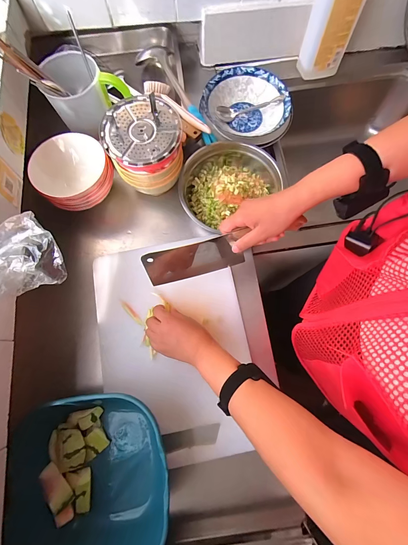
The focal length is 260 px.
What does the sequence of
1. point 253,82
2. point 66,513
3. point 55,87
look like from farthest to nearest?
point 253,82 > point 55,87 > point 66,513

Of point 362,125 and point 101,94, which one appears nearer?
point 101,94

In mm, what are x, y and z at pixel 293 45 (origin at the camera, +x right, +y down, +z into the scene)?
(240, -605, 697)

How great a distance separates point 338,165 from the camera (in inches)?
13.86

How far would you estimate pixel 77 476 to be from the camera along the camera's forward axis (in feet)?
1.524

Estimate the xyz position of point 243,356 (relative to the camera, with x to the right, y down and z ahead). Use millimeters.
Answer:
(81, 173, 535)

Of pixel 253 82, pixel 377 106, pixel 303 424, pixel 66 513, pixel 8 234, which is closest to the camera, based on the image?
pixel 303 424

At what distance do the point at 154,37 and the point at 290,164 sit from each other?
57.4 cm

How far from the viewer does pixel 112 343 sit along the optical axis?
1.735 feet

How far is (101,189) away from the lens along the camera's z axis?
540 millimetres

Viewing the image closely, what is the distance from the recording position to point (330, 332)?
0.387 meters

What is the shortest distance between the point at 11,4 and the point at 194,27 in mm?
418

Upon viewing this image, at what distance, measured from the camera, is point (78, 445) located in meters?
0.467

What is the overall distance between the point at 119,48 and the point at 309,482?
0.986 m

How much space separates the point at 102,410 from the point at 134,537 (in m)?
0.194

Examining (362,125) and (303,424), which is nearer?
(303,424)

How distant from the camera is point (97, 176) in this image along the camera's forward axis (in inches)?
22.91

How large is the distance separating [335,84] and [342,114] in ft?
0.384

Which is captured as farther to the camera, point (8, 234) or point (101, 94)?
point (101, 94)

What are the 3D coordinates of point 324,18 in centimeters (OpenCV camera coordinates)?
(29.0, -61.4, 63.0)

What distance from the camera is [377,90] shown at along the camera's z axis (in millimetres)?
765

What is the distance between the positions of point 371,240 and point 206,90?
0.492 metres

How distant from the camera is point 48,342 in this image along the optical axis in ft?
1.719
